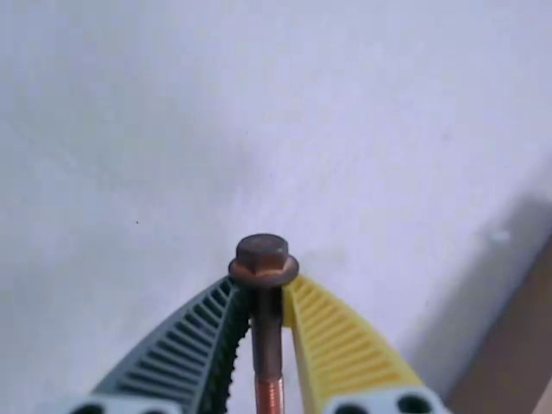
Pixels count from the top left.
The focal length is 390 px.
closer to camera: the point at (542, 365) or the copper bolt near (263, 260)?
The copper bolt near (263, 260)
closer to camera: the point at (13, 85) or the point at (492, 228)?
The point at (13, 85)
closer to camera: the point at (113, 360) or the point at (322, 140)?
The point at (113, 360)
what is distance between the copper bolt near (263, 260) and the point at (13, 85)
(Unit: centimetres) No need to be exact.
14 cm
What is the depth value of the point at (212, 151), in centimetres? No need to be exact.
19 cm
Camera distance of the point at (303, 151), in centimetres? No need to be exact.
19 cm
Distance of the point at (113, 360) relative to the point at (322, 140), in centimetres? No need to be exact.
14 cm
